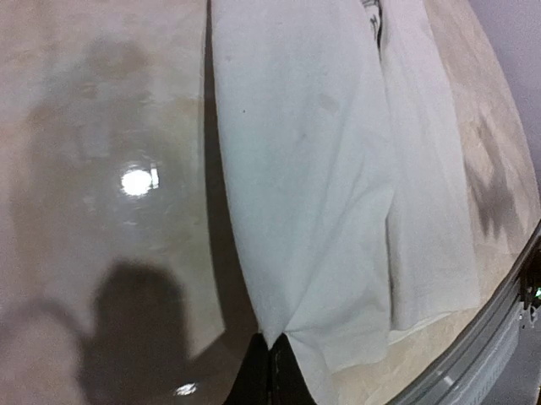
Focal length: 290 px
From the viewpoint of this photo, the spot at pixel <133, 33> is 12.1 cm away.
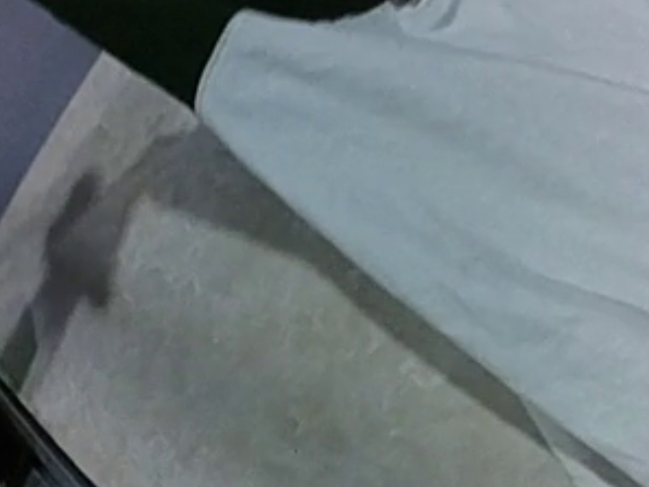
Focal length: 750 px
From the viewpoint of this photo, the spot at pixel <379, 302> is 36.6 cm away.
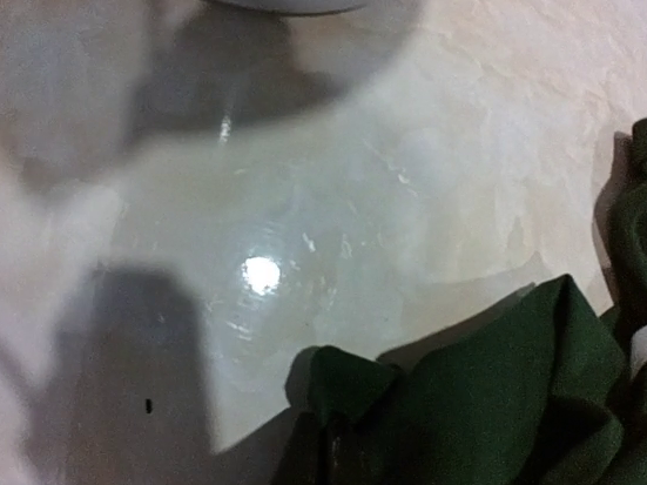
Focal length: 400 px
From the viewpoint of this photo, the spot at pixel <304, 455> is 7.4 cm away.
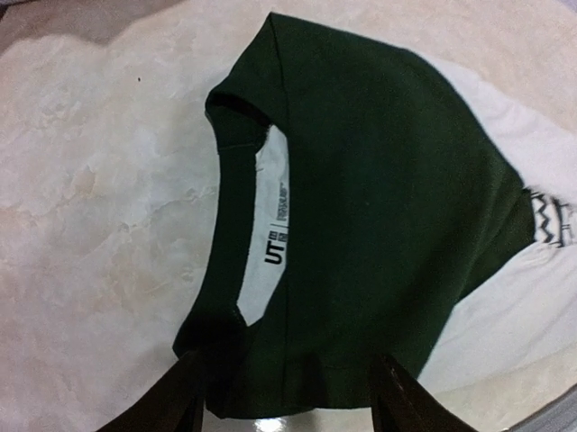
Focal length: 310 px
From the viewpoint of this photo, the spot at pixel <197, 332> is 16.4 cm away.
